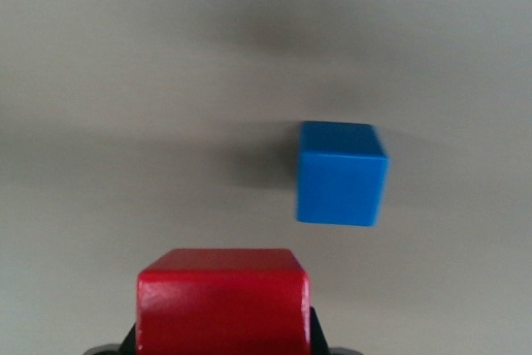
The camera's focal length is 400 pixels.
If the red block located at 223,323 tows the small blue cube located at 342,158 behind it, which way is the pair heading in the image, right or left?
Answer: left
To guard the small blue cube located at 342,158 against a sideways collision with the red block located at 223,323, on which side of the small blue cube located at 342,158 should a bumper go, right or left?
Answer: left
